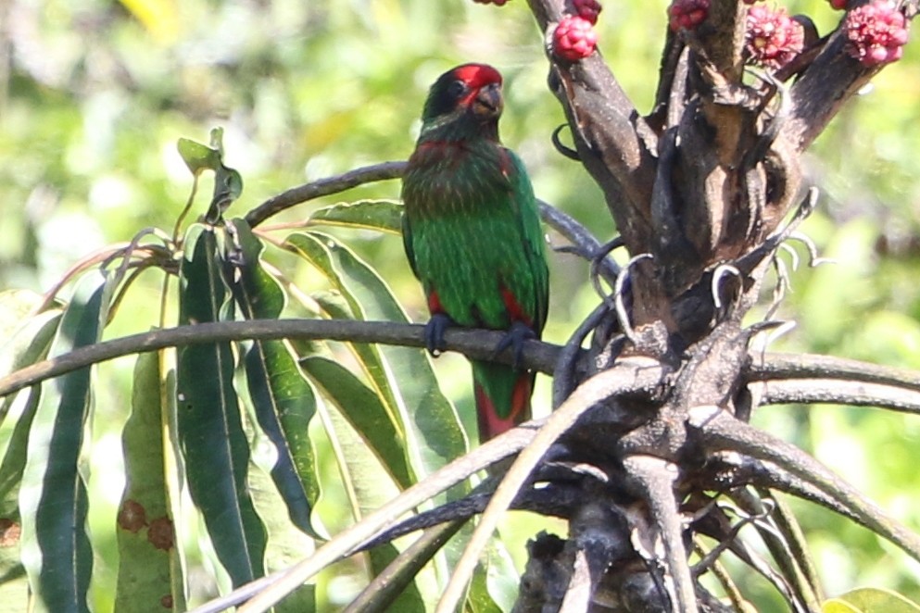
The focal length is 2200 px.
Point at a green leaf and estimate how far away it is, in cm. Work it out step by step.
Position in the image: (215, 419)
Edges: (190, 231), (237, 583)
Size in the image = √((237 − 190)² + (583 − 231)²) = 355 px
Actual size ≈ 17.0 cm
Depth = focal length × actual size ÷ size in the image = 2200 × 17.0 ÷ 355 = 105.4 cm
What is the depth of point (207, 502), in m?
1.036
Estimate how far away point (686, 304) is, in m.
0.949
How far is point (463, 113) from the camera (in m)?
1.487
